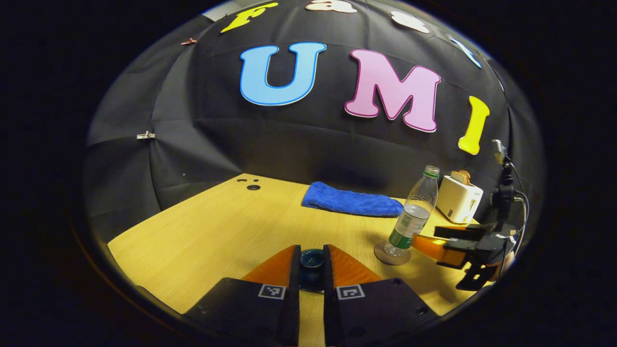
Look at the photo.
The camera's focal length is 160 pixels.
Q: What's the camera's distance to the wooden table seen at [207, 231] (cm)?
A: 28.5 centimetres
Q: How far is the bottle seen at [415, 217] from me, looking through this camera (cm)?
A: 21.4 centimetres
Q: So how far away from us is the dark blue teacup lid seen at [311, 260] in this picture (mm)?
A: 117 millimetres
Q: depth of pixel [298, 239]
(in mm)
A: 328 millimetres
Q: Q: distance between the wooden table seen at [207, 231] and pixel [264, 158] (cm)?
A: 42.6 centimetres
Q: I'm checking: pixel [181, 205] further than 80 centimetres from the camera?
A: no
